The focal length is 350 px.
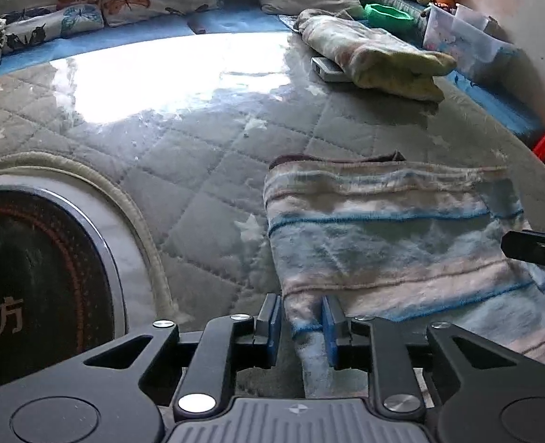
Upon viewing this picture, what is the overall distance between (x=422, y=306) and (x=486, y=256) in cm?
7.0

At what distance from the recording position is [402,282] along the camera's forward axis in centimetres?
18.7

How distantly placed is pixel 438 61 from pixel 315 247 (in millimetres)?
339

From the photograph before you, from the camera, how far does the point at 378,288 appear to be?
0.599 ft

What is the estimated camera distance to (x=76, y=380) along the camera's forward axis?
0.213 ft

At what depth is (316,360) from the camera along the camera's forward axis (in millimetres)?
145

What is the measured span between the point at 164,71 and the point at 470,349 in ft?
1.233

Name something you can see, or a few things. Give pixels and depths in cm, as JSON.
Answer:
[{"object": "folded yellowish blanket", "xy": [373, 60], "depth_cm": 34.9}, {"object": "round dark panel", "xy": [10, 282], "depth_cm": 17.6}, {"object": "striped garment", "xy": [392, 245], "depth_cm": 20.2}, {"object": "quilted mattress", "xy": [202, 188], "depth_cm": 24.4}]

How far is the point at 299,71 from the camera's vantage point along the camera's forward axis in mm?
390

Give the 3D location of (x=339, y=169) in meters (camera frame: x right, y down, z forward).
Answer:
(0.044, -0.034, 0.227)

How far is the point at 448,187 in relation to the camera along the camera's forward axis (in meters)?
0.239

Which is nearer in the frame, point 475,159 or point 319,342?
point 319,342

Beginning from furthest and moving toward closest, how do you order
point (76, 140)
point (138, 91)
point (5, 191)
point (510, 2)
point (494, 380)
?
1. point (510, 2)
2. point (138, 91)
3. point (76, 140)
4. point (5, 191)
5. point (494, 380)

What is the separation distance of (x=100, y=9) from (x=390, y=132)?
1575 millimetres

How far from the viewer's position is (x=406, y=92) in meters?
0.379

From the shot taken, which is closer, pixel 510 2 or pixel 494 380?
pixel 494 380

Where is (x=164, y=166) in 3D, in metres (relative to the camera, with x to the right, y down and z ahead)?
(-0.081, -0.040, 0.254)

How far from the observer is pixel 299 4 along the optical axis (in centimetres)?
160.1
